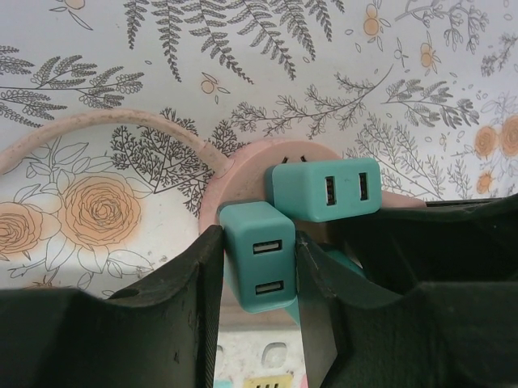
Query: Measure the width of the teal plug at [326, 190] from the image.
Result: I'd estimate 2.5 cm.
